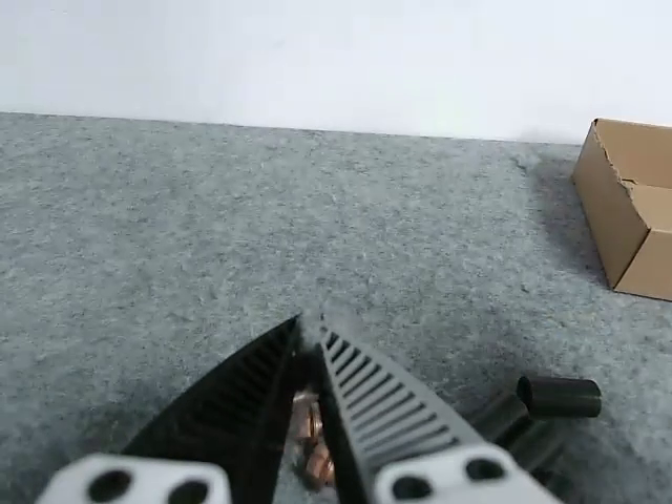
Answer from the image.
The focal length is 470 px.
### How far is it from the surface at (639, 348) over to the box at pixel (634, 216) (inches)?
Estimated: 3.1 inches.

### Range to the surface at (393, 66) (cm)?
Its depth is about 41.4 centimetres.

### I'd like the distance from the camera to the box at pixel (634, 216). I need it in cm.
Maybe 28.6 centimetres.

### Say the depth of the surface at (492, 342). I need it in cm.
I'd estimate 25.9 centimetres.

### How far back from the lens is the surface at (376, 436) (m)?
About 0.089 metres.

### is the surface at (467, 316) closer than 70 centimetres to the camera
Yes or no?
Yes

